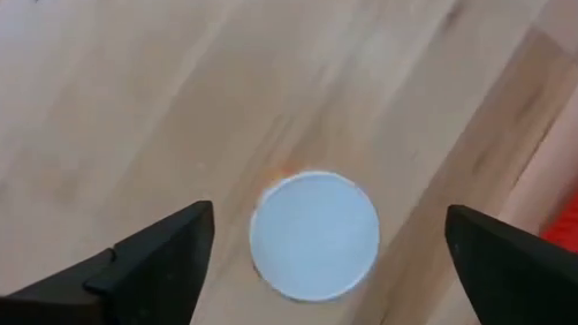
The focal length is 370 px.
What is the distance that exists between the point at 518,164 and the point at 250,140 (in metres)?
0.149

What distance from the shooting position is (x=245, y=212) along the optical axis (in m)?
0.190

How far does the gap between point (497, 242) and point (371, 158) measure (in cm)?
11.5

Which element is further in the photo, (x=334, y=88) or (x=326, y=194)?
(x=334, y=88)

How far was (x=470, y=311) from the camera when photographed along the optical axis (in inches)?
8.09

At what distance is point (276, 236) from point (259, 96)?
0.085 metres

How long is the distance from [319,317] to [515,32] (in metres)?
0.188

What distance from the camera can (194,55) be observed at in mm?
182

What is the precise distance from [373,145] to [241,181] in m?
0.071

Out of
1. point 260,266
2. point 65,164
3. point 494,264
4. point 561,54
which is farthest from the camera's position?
point 561,54

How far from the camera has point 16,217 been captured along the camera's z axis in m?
0.178

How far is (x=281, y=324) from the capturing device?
195 mm

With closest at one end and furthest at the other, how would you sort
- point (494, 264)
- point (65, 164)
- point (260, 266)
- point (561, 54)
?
point (494, 264), point (260, 266), point (65, 164), point (561, 54)

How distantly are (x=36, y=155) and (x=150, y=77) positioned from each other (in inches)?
2.51

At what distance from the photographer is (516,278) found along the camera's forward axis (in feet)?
0.247

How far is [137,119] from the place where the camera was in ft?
0.594

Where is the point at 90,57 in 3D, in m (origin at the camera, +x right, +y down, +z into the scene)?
(-0.093, -0.050, 0.177)

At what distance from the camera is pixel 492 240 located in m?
0.083

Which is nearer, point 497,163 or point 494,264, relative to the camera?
point 494,264

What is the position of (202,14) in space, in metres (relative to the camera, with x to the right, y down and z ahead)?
(-0.042, -0.072, 0.181)

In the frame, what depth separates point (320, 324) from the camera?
19.7 centimetres

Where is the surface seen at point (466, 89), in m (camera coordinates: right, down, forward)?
(0.097, -0.040, 0.198)

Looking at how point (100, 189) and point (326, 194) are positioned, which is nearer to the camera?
point (326, 194)
